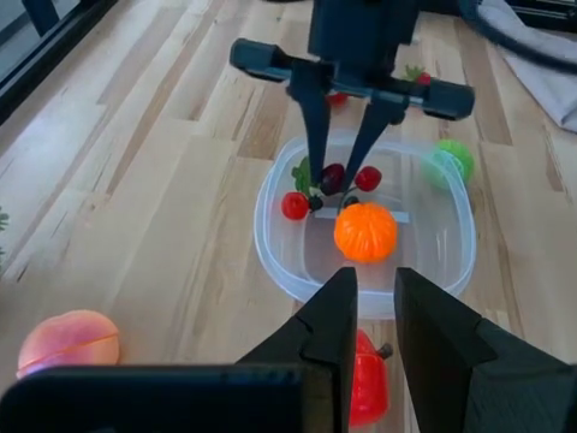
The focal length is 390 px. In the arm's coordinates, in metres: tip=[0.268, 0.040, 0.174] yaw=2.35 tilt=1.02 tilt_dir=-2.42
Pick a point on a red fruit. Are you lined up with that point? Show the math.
Red fruit: pixel (369, 176)
Where the gripper would land if it went straight down: (335, 425)
Gap right in the image ≈ 0.024 m
Gap up in the image ≈ 0.201 m
Image right, in the arm's axes = (cos(yaw), sin(yaw)) = (cos(2.35), sin(2.35)) = (-0.703, 0.711)
Image up, in the arm's axes = (-sin(yaw), cos(yaw)) = (-0.711, -0.703)
Move = gap right × image right + gap up × image up = 0.024 × (-0.703, 0.711) + 0.201 × (-0.711, -0.703) = (-0.160, -0.124) m
Goal = tip + move = (0.268, 0.040) + (-0.160, -0.124) = (0.108, -0.084) m
Length of the move = √((-0.160)² + (-0.124)²) = 0.202 m
Lined up (within 0.02 m)? 0.202 ≥ 0.02, so no
